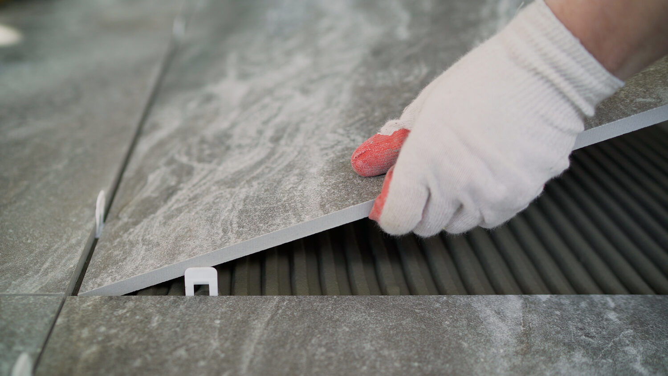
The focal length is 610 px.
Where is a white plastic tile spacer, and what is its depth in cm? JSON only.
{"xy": [99, 214], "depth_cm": 40.5}
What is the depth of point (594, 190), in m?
0.429
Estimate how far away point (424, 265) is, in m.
0.382
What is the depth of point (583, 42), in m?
0.296
